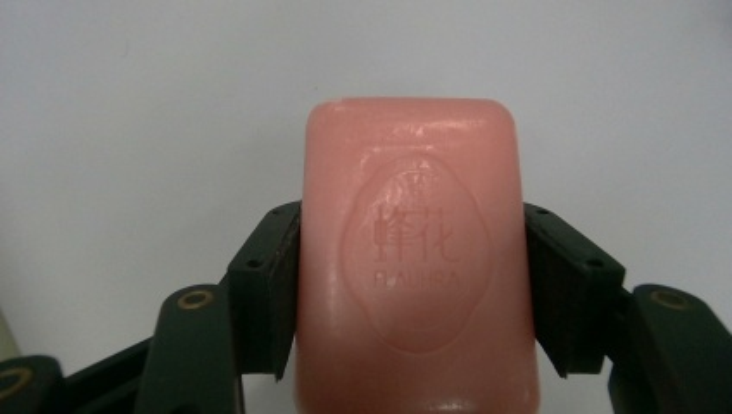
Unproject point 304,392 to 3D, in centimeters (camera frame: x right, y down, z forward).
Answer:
(-1.2, 3.7, 7.4)

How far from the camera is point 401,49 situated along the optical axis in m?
0.15

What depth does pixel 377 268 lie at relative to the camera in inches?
2.85

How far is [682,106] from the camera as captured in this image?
14.8cm

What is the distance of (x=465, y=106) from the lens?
0.264 feet

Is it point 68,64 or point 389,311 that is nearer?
point 389,311

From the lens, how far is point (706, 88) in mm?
150

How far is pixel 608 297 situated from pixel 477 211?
27mm

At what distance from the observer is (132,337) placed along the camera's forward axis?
12.4 cm

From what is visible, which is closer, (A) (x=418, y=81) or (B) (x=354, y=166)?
(B) (x=354, y=166)

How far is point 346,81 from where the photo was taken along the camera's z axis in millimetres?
149

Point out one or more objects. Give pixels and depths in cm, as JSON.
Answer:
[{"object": "smooth pink embossed soap bar", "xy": [415, 259], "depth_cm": 7.2}]

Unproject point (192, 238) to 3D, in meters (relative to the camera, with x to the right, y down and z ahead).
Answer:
(-0.062, 0.011, 0.132)

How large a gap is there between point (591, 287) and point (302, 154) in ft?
0.34

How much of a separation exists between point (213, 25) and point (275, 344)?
141 mm

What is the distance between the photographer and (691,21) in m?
0.16

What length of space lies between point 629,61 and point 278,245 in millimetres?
164

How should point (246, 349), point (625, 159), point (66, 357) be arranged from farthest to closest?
1. point (625, 159)
2. point (66, 357)
3. point (246, 349)
